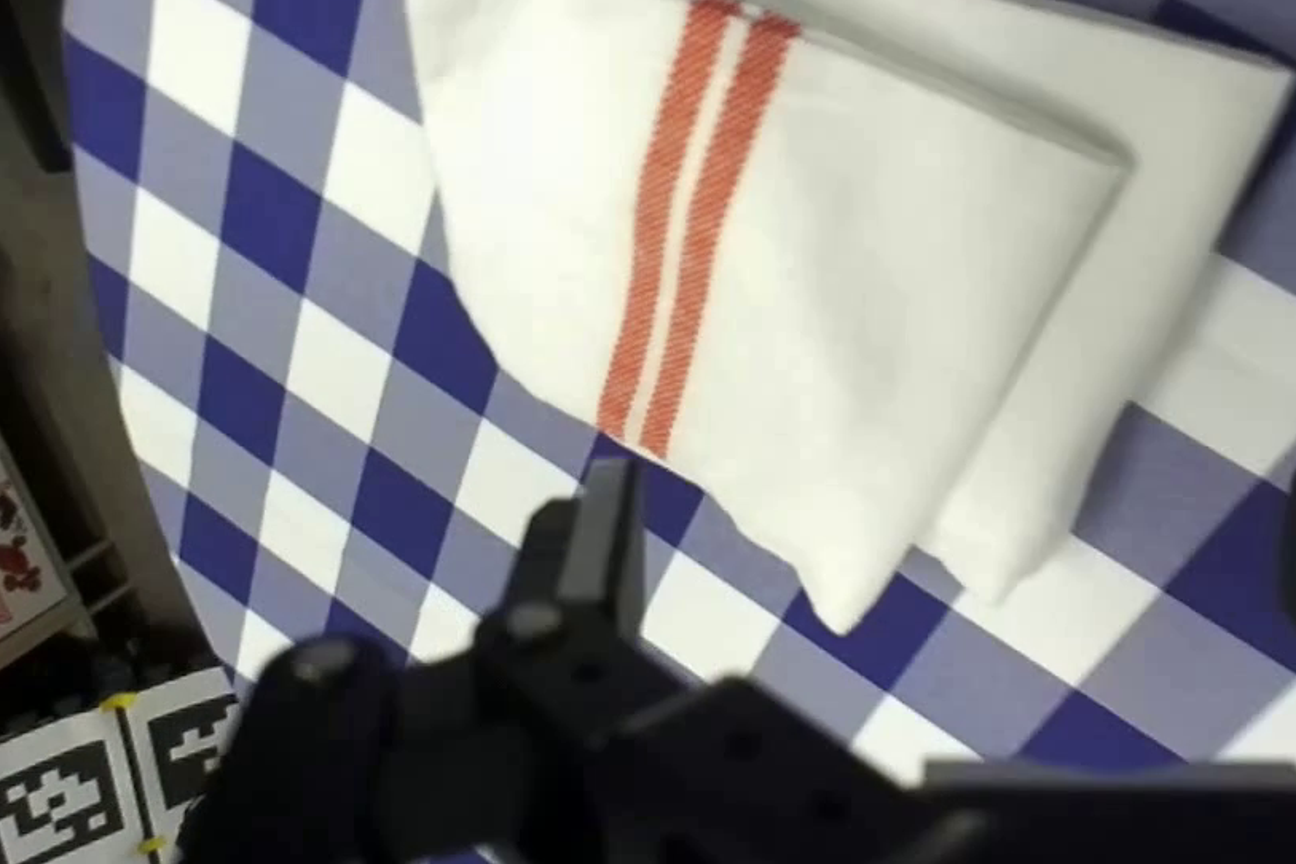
How far is the towel at (x=769, y=220) from me, looking through this camera?
28.9 cm.
Would the towel at (x=769, y=220) make it through a 25 cm-wide passage? Write 1 for yes and 0 for no.
1
